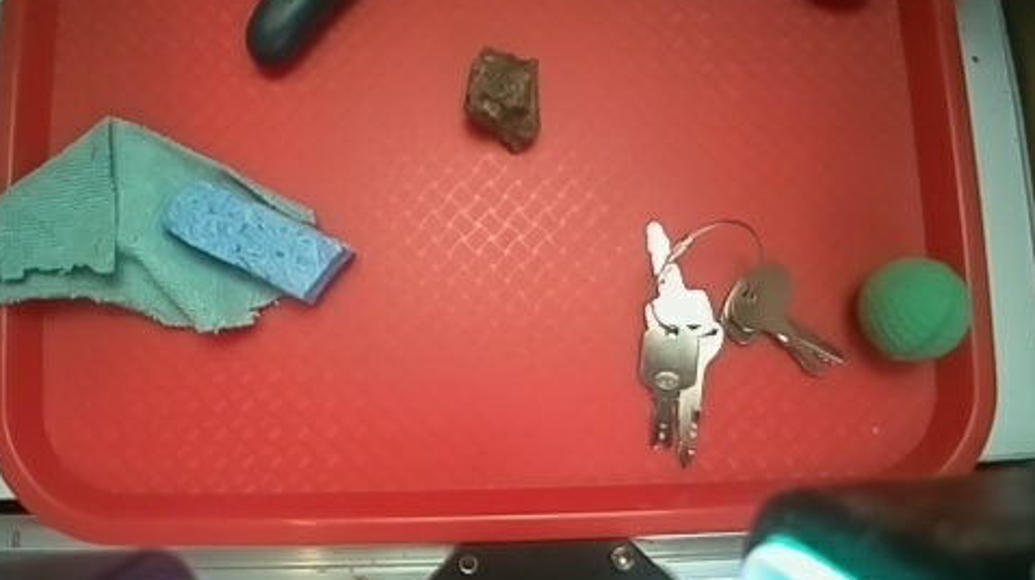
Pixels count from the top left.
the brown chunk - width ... 1.1 inches
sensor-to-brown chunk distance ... 11.0 inches
